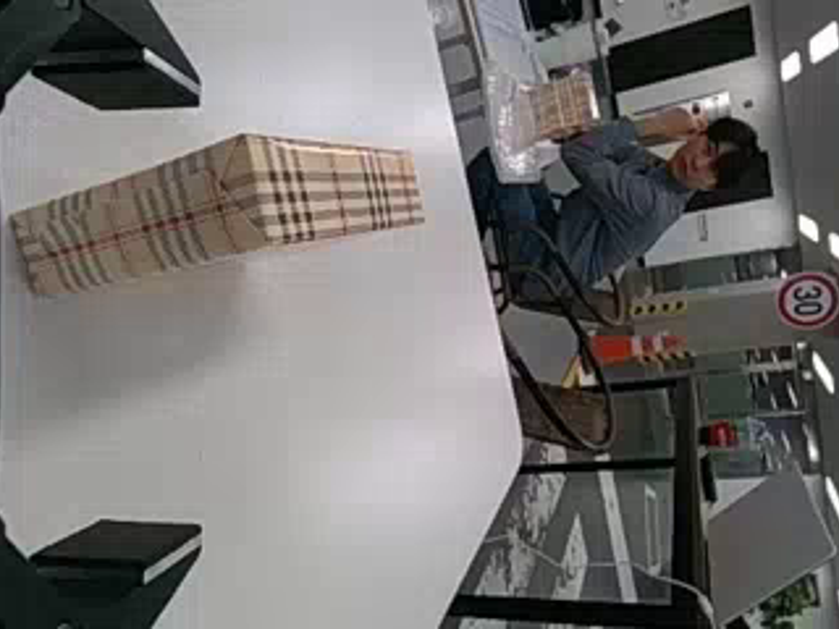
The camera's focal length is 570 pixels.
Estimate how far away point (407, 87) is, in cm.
51.6
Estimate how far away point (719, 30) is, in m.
8.530
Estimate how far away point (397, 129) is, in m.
0.486
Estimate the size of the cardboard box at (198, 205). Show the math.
Actual span ≈ 14.1 cm
Edges: (20, 241), (413, 162)
Span in the image = √((413 - 20)² + (241 - 162)²) = 401 px
